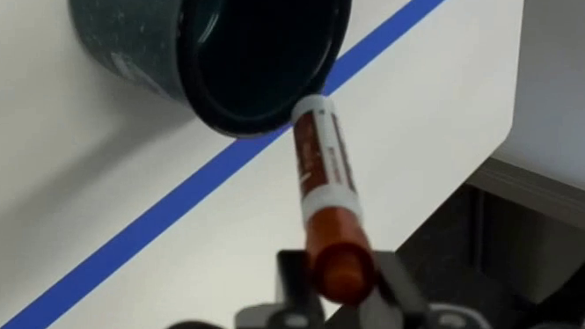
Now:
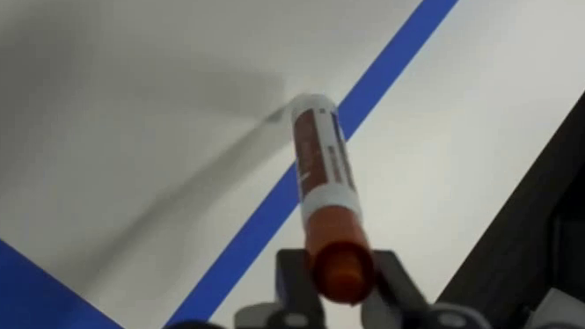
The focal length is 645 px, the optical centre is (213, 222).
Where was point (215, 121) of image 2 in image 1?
out of view
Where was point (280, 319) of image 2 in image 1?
on the gripper
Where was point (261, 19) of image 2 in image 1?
[33, 181]
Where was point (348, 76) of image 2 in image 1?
[116, 228]
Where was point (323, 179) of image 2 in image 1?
moved
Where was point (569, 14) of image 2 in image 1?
hidden
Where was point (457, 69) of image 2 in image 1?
[228, 235]
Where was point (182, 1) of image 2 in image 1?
out of view
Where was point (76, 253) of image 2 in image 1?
out of view
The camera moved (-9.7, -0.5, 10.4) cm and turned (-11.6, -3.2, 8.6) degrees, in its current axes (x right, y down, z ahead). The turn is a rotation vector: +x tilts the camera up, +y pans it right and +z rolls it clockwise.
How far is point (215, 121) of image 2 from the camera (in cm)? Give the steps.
In image 1: out of view, so can't triangulate
Estimated depth ≈ 22.8 cm
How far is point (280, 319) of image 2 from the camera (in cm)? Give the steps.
In image 1: it moves with the camera, so can't triangulate
Estimated depth ≈ 12.8 cm
